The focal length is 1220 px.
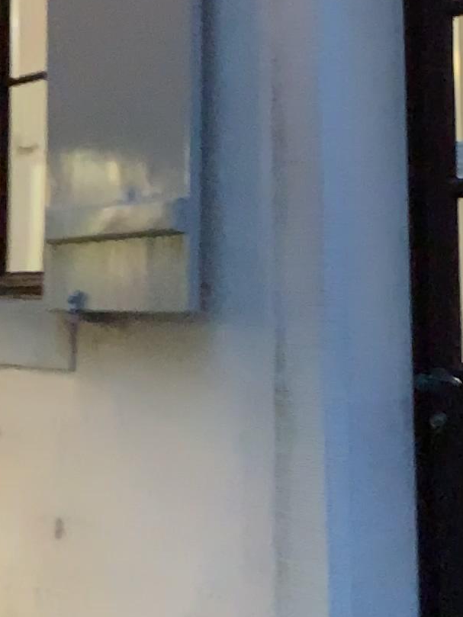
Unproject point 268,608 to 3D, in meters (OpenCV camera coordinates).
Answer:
(0.08, 0.59, 2.48)

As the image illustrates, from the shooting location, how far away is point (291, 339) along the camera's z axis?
2389 millimetres

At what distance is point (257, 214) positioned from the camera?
8.04ft

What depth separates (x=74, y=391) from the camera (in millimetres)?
3016

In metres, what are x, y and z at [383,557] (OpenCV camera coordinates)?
(0.29, 0.47, 2.37)

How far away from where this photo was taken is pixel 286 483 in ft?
7.93

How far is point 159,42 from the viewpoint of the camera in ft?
8.42

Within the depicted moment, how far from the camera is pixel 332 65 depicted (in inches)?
90.7

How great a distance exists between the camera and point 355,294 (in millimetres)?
2311

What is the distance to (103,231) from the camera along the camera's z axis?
9.06 ft

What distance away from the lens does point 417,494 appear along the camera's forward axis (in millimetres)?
2447

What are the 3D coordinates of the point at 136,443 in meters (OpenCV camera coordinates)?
(-0.21, 0.30, 2.81)
